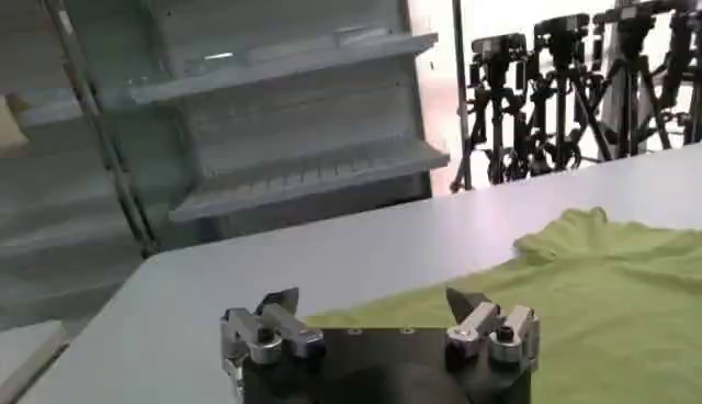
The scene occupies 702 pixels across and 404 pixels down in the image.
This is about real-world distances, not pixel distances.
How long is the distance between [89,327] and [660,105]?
173.2 cm

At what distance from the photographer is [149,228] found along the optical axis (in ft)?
3.329

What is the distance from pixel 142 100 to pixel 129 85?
0.094 meters

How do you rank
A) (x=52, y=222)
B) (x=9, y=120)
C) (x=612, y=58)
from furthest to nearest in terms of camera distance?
(x=612, y=58) > (x=52, y=222) > (x=9, y=120)

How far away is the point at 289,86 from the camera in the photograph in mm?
1357

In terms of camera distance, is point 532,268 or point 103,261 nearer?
point 532,268

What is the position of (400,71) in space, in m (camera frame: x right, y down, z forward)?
(0.188, -0.517, 1.390)

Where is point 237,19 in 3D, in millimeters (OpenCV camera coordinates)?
(-411, -671, 1291)

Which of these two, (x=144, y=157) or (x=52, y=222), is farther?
(x=52, y=222)

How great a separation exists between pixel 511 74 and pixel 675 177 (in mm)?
747

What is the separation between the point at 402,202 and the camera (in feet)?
4.975

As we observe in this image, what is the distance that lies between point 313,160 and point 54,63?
0.960 meters

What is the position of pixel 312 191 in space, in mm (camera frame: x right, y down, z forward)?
(-126, -47, 1140)

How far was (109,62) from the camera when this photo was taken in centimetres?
96.7

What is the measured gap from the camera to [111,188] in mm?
1395

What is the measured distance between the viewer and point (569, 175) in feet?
2.213

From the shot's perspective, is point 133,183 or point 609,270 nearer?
point 609,270

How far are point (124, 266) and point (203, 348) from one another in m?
1.337

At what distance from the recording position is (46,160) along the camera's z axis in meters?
1.336

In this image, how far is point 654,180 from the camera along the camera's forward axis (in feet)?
1.940

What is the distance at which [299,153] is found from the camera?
1.440 m

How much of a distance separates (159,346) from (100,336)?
0.342ft

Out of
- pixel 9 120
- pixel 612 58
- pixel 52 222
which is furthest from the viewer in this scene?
pixel 612 58
